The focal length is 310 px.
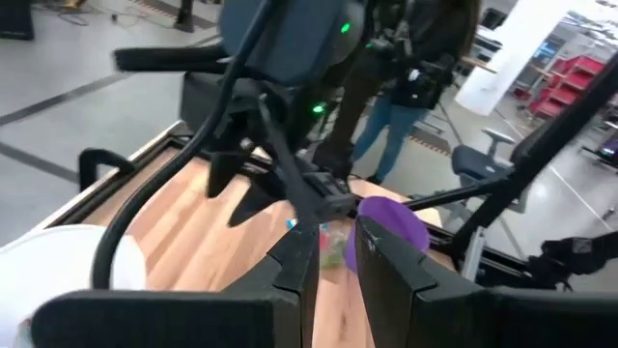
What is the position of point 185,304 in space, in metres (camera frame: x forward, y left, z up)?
(0.035, 0.014, -0.014)

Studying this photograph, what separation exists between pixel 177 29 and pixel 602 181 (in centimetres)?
615.4

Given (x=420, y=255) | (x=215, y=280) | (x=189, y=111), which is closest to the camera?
(x=420, y=255)

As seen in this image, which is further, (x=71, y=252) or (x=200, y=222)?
(x=200, y=222)

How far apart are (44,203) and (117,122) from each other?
0.848m

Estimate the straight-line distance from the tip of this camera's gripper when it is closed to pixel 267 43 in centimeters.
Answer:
10.0

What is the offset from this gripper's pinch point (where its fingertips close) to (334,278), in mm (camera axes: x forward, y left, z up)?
(480, -35, -174)

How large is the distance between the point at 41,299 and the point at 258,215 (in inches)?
14.19

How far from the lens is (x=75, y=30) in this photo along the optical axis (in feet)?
9.815

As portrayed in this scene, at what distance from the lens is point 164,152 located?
0.700m

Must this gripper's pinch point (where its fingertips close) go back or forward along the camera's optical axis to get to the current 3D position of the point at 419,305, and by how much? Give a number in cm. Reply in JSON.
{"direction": "back", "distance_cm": 5.2}

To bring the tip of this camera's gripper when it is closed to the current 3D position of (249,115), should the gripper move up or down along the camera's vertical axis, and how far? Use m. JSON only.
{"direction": "up", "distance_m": 0.059}

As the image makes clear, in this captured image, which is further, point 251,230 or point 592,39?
point 592,39

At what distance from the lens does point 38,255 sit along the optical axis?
34.9 cm

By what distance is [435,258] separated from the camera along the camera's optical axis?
738mm

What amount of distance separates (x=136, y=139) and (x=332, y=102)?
2.188m

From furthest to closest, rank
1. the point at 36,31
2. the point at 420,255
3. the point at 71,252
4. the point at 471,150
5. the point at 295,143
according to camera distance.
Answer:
1. the point at 36,31
2. the point at 471,150
3. the point at 71,252
4. the point at 295,143
5. the point at 420,255

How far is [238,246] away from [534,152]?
594 mm

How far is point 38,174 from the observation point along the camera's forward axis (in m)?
1.588

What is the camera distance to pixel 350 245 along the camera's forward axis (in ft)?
2.074

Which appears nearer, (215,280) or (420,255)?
(420,255)

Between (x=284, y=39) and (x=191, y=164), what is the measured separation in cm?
61.2

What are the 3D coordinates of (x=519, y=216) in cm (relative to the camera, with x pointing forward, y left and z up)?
(309.0, -208.5, -39.4)

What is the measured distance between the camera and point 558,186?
4180mm

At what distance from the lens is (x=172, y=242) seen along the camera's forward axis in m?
0.531

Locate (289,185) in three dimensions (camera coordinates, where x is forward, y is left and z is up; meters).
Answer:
(0.225, 0.016, -0.006)

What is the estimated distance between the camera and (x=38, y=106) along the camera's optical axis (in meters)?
1.996
